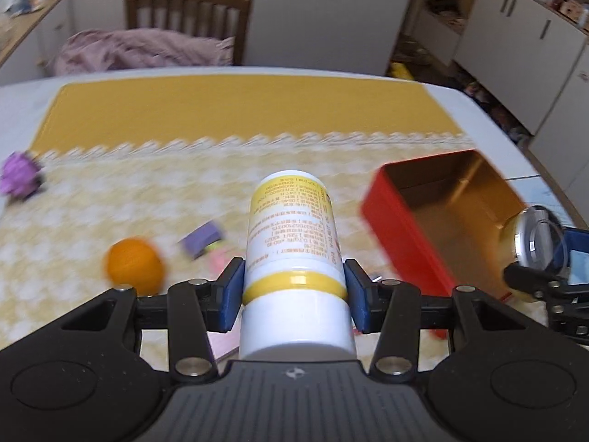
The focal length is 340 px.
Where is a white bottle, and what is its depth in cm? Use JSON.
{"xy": [296, 315], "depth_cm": 10.8}
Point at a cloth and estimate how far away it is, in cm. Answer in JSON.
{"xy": [95, 51], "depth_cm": 76.2}
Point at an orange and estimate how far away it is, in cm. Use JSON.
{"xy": [133, 261], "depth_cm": 24.4}
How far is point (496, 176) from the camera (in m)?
0.389
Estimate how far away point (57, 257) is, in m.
0.273
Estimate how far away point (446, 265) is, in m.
0.355
